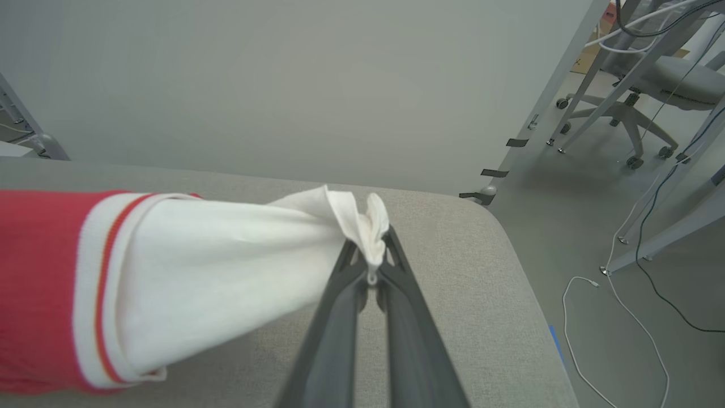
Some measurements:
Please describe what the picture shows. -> A dark two-fingered gripper holds the white part of a red and white piece of fabric above a light grey surface, with a wheeled chair and loose cables on the floor in the background.
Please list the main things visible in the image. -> Gripper, red and white fabric, tabletop, wheeled chair, cables, floor
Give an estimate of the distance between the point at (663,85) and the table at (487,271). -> 1.44 m
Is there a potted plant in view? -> No, there is not.
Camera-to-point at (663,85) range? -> 1.11 m
